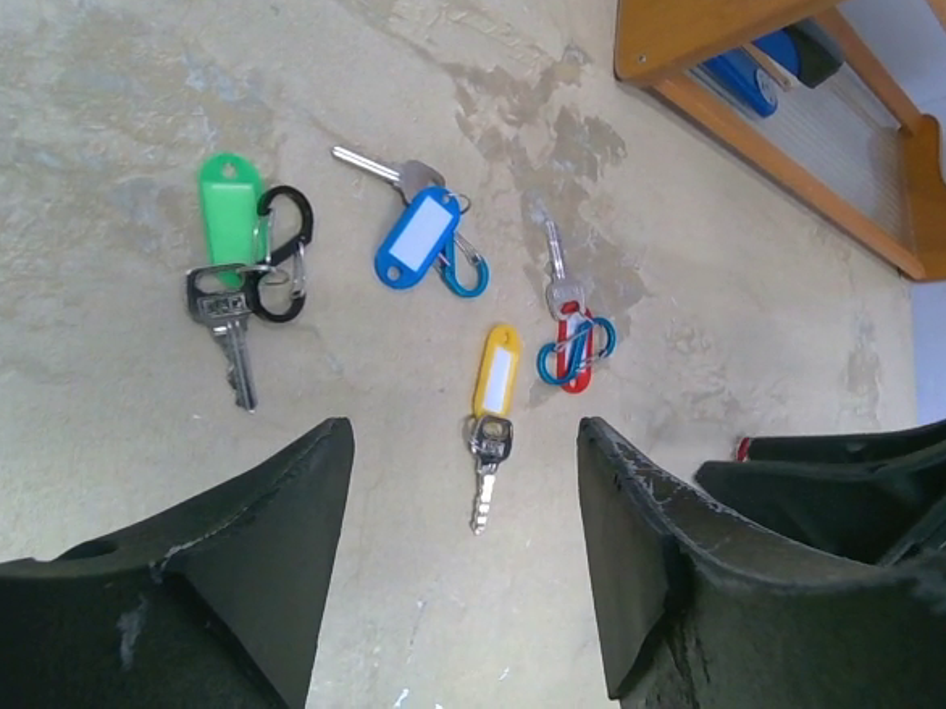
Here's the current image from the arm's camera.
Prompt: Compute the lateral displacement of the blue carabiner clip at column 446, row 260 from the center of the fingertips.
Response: 1.4 centimeters left or so.

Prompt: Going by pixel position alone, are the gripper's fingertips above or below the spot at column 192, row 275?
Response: The gripper's fingertips appear below the spot at column 192, row 275 in the image.

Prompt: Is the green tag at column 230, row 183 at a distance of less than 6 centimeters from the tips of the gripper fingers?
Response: no

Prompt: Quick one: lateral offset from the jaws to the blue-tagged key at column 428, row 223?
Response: 2.1 centimeters left or so.

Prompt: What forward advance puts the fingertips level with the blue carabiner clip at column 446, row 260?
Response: 12.7 centimeters along the approach axis.

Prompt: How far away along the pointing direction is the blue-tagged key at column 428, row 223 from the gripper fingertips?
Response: The blue-tagged key at column 428, row 223 is 13.1 centimeters ahead.

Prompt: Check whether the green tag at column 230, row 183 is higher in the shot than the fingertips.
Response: Yes.

